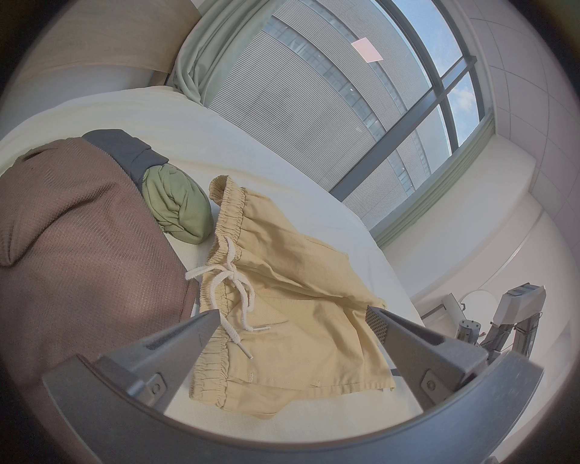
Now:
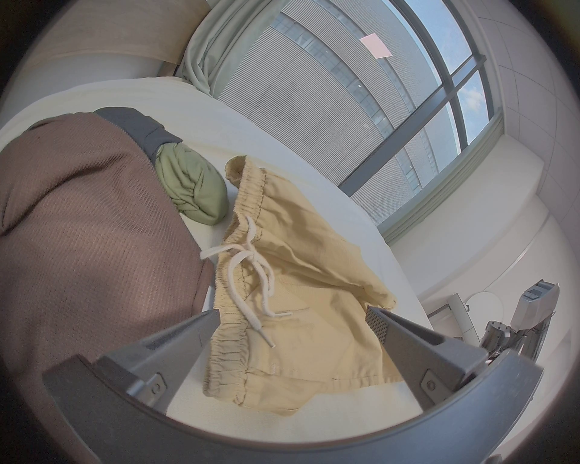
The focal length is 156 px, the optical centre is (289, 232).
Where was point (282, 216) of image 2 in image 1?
[261, 235]
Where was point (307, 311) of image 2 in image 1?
[287, 324]
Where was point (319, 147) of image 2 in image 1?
[311, 152]
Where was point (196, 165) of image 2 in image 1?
[181, 188]
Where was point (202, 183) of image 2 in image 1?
[186, 205]
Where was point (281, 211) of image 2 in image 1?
[260, 231]
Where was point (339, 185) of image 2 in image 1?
[331, 190]
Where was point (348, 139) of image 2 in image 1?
[340, 143]
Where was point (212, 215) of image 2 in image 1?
[197, 235]
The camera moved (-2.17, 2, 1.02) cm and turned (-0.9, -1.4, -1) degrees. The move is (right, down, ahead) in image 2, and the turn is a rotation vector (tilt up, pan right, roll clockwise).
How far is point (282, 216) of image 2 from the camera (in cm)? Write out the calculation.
Match in image 1: (261, 235)
Lens distortion: small
With the camera's turn undone = (261, 235) rotated by (0.9, 1.4, 1) degrees = (265, 232)
Shift in x = 265 − 282 = -17 px
Pixels from centre = 265 − 289 = -24 px
Depth = (focal length × move right − pixels from centre × move ahead) / shift = (156 × (-2.17) − (-24) × 1.02) / (-17) = (-338.52 − (-24.48)) / (-17) = -314.04 / (-17) = 18.5 cm
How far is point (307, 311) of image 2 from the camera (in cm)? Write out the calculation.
Match in image 1: (287, 324)
Lens distortion: too large to triangulate
Depth by eye ≈ 17.3 cm
